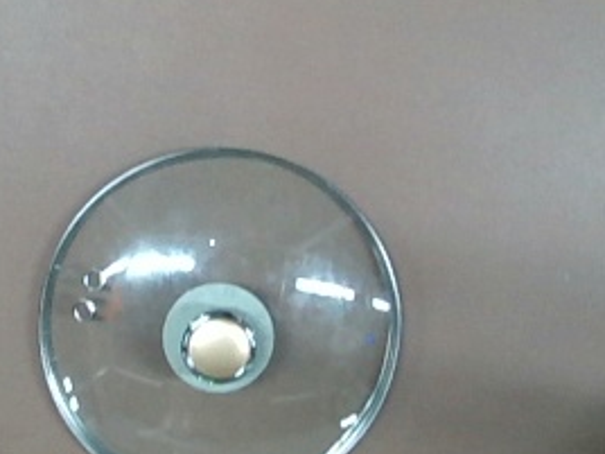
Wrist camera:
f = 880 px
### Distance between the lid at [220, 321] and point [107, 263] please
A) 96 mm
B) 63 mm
A

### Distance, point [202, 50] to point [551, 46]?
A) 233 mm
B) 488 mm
A

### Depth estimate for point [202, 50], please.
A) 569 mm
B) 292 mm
A

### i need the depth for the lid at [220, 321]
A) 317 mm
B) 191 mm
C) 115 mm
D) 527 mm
D

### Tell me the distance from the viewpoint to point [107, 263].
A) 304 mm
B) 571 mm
B

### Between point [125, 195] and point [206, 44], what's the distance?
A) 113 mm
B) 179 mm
A

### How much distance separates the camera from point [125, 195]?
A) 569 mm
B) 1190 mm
A

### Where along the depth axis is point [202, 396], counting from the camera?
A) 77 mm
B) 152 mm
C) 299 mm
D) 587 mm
D

